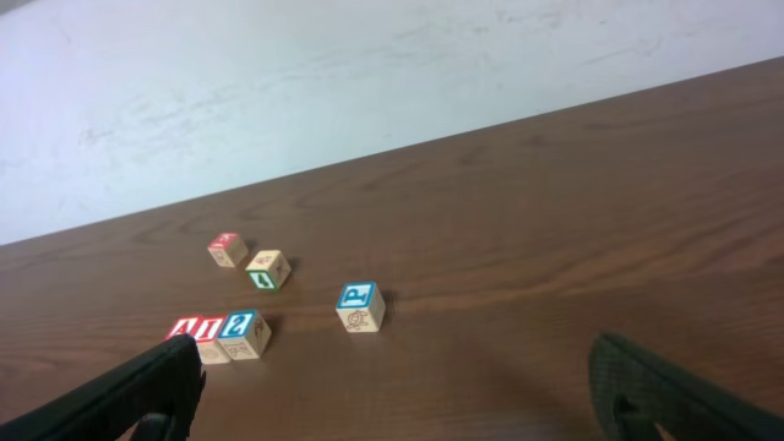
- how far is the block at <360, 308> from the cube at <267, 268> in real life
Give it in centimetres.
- ~13.4 cm
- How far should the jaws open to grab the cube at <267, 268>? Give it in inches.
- Probably around 1.6 in.
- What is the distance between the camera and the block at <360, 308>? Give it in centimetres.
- That's 32.0 cm.
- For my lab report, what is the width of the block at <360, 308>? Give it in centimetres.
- Best guess: 4.2 cm.
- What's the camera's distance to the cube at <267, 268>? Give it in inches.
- About 16.0 in from the camera.
